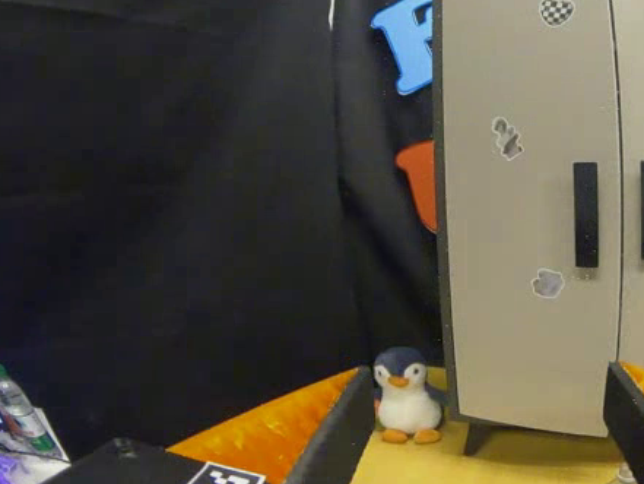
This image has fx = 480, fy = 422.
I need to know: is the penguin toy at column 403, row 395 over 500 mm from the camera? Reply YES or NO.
YES
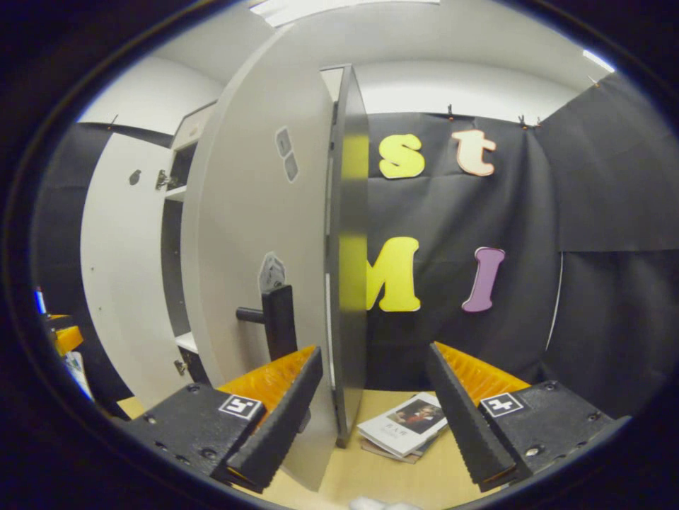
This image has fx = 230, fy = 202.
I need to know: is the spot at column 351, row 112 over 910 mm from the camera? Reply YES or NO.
NO
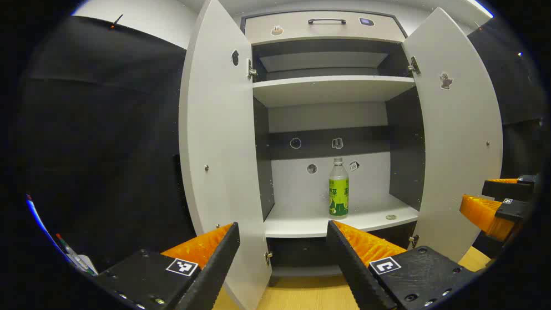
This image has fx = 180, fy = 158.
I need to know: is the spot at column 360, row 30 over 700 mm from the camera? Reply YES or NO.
NO
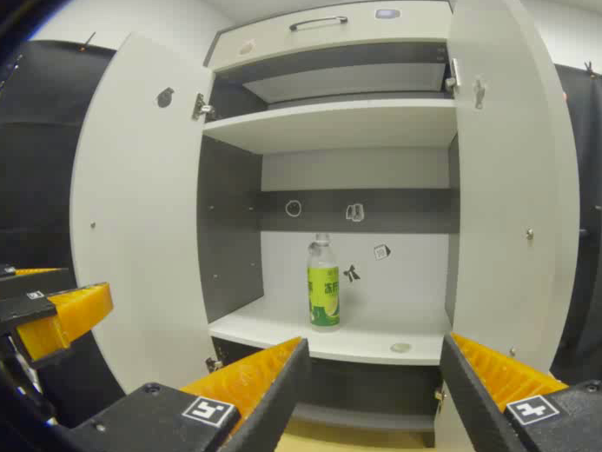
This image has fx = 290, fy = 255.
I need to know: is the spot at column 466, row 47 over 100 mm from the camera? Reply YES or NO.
YES
